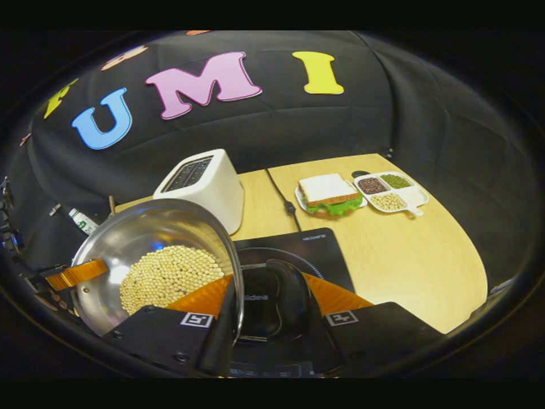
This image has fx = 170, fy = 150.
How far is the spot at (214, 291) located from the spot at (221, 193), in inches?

8.2 inches.

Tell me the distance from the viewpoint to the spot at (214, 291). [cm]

9.9 centimeters.

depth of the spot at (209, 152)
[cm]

37.3 centimeters.

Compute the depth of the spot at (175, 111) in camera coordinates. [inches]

16.1 inches.

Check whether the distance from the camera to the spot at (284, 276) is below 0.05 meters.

No.

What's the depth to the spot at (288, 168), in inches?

19.7 inches.

